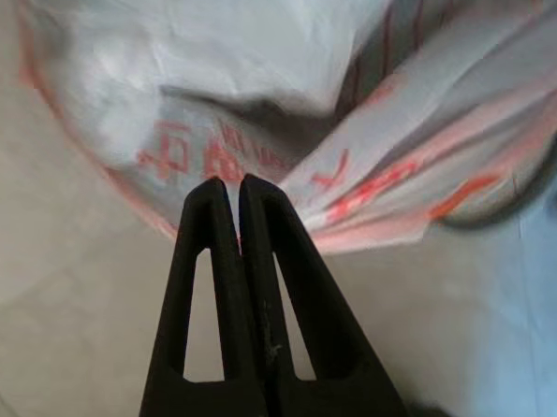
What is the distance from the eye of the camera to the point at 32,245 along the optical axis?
19.12 inches

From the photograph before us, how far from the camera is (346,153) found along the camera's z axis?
254 mm

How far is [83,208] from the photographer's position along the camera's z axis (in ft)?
1.633

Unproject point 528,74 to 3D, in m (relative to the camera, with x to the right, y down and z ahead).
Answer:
(0.105, -0.057, 0.280)

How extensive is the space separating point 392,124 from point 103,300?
1.205ft

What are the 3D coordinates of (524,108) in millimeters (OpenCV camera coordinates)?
(105, -43, 284)

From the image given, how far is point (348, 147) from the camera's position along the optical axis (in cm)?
25.4

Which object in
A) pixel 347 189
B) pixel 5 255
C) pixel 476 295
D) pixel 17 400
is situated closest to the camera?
pixel 347 189

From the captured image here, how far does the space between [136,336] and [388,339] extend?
33.4 centimetres

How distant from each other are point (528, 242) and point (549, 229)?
0.120 feet

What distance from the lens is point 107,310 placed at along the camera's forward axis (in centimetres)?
54.6

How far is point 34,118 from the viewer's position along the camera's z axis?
450 millimetres

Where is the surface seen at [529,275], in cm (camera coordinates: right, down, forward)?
(32.6, 8.9, 85.9)

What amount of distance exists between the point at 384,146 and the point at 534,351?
79.3 centimetres

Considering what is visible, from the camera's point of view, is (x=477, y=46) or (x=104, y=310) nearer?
(x=477, y=46)

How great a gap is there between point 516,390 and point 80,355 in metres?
0.692

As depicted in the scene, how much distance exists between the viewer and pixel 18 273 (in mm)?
489

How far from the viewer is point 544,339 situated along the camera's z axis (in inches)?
37.21

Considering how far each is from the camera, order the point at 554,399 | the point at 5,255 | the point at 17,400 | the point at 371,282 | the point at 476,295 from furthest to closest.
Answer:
the point at 554,399, the point at 476,295, the point at 371,282, the point at 17,400, the point at 5,255

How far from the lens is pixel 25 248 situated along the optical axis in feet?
1.586

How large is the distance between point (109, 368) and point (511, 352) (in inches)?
23.62

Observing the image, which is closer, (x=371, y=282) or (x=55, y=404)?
(x=55, y=404)

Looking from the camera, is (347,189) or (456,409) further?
(456,409)
